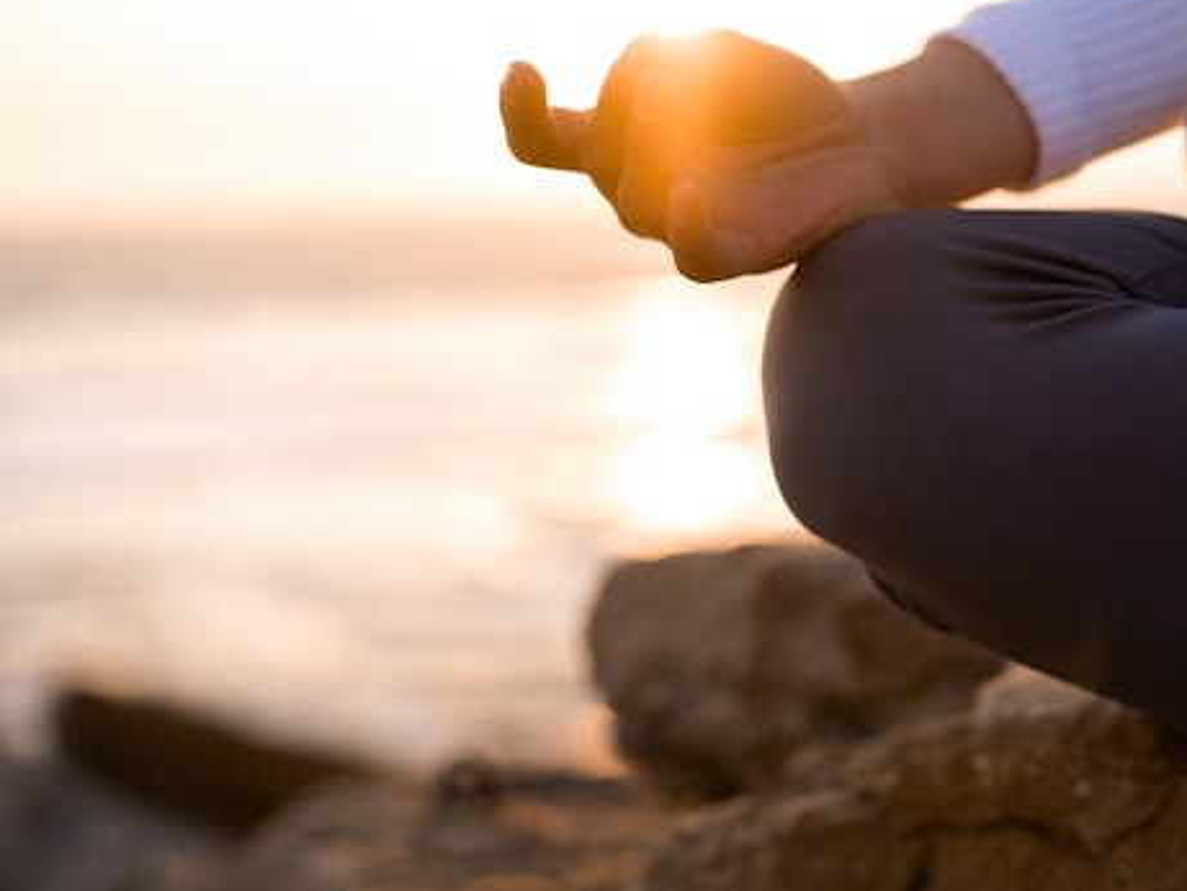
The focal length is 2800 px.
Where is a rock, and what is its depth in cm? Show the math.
Position in the image: (763, 663)
Endpoints: (593, 668), (1000, 663)
Size in pixels = sqrt((1000 - 593)^2 + (668 - 663)^2) = 407 px
Physical size ≈ 23.0 cm
Distance from the camera = focal length * physical size / size in pixels = 2800 * 23.0 / 407 = 158.2 cm
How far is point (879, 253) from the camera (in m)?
0.88
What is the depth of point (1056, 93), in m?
0.98
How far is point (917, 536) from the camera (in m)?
0.86
